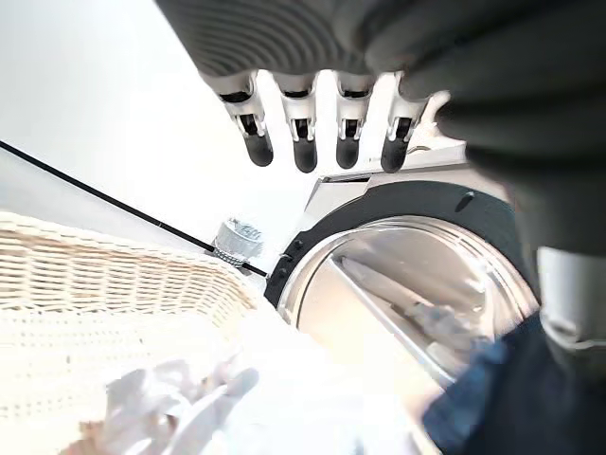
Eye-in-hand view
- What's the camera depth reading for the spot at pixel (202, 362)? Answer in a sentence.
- That's 8.3 inches.
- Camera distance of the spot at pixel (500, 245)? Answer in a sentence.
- The spot at pixel (500, 245) sits about 11.9 inches away.
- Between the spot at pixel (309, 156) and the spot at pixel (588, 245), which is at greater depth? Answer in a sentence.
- The spot at pixel (309, 156) is further.
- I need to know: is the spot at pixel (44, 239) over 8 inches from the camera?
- Yes.
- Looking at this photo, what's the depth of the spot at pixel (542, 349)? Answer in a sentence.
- The spot at pixel (542, 349) sits about 6.4 inches away.
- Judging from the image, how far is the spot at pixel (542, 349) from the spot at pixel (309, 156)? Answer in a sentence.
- That's roughly 6.6 inches.
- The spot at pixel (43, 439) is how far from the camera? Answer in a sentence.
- I'd estimate 7.4 inches.
